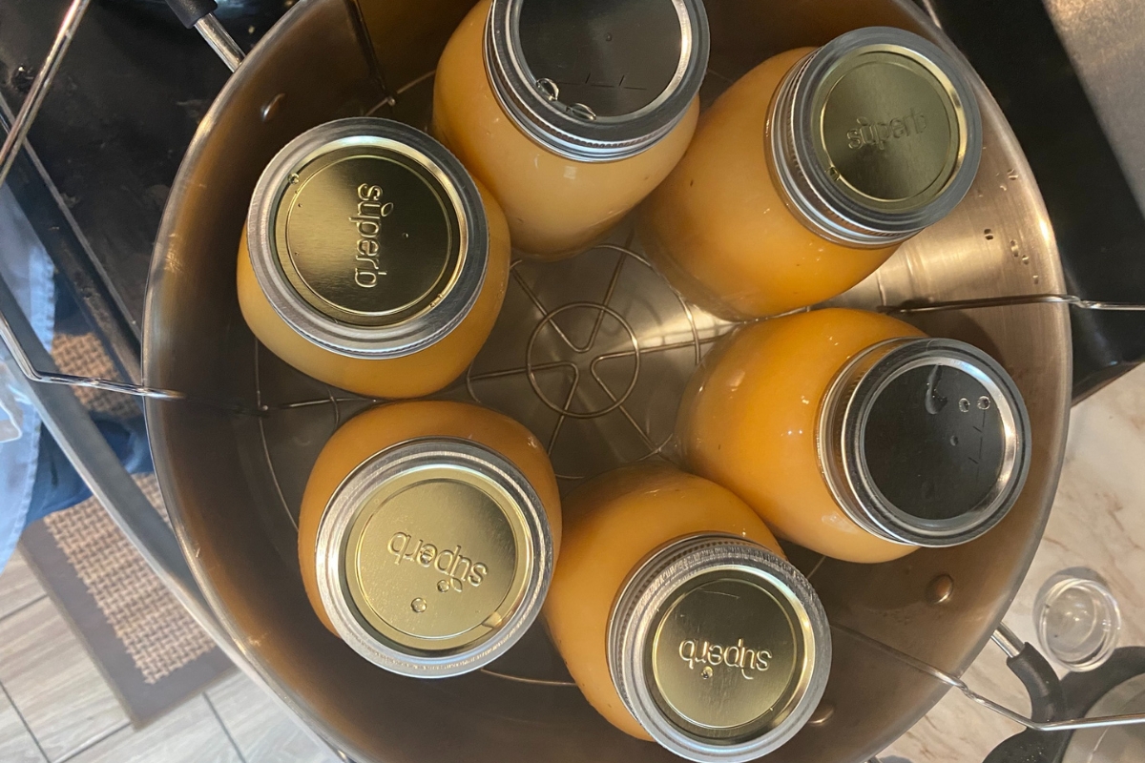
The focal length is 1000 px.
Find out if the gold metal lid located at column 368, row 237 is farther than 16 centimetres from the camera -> yes
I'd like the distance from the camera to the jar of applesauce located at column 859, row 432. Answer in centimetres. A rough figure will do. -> Its depth is about 33 centimetres.
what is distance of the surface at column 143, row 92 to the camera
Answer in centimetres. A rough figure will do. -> I'd say 41 centimetres.
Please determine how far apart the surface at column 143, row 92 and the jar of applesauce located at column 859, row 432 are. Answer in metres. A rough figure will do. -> Around 0.32 metres.
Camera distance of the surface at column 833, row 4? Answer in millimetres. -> It's about 390 millimetres away.
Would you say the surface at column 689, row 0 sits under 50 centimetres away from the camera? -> yes
